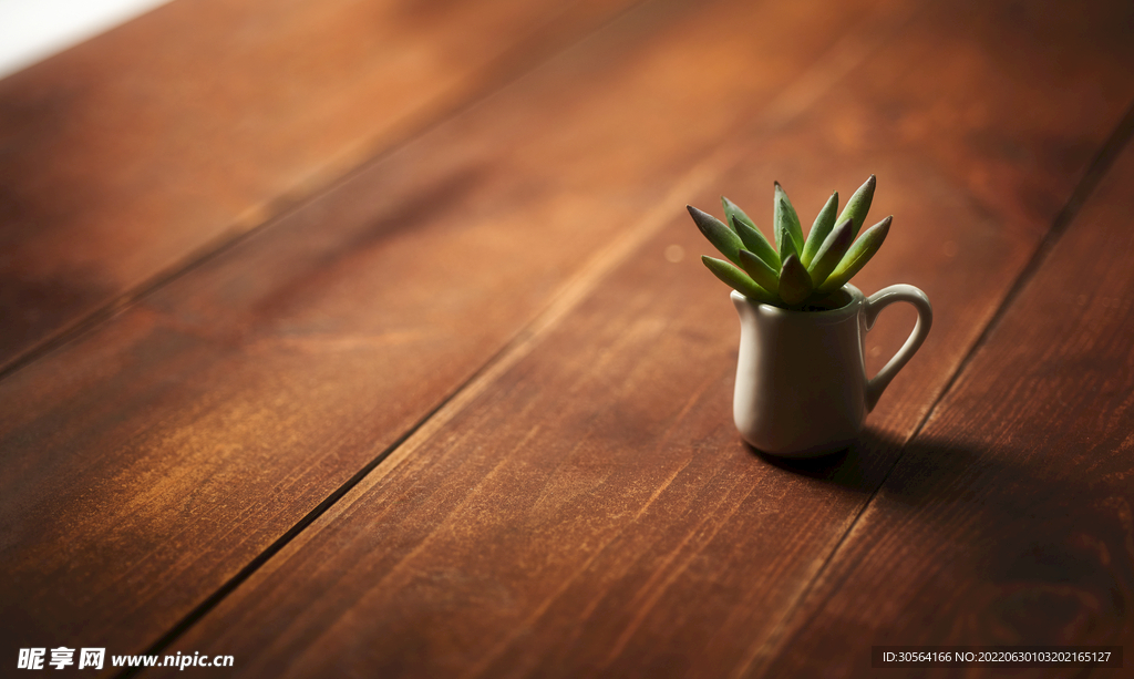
Depth to the green succulent leaf seen at x=738, y=280, please.
A. 22.3 cm B. 48.7 cm C. 106.4 cm
B.
What is the true 3D distance from the white ceramic pitcher seen at x=814, y=371 to the green succulent leaf seen at x=738, y=280?
A. 4.5 cm B. 7.7 cm
A.
How far is the spot at pixel x=808, y=355 from where the picture was taken?
A. 48.8 cm B. 34.3 cm
A.
How far does the succulent plant lie from the point of view of this shot?
A. 48.6 cm B. 72.9 cm
A.
